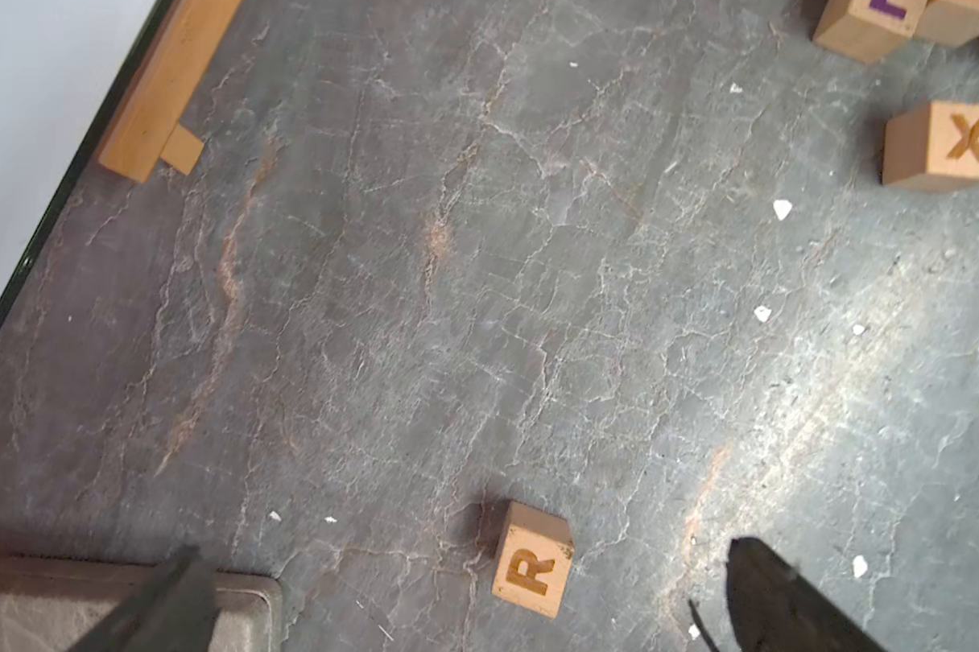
The end effector points straight at the grey box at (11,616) after shifting 8 inches left and 6 inches down.
The distance from the camera to the light-wood letter block at (537,535) comes out to 9 inches.
Measured sideways from the fingers, the position of the light-wood letter block at (537,535) is 1 inch right.
The camera is separated from the grey box by 10 inches.
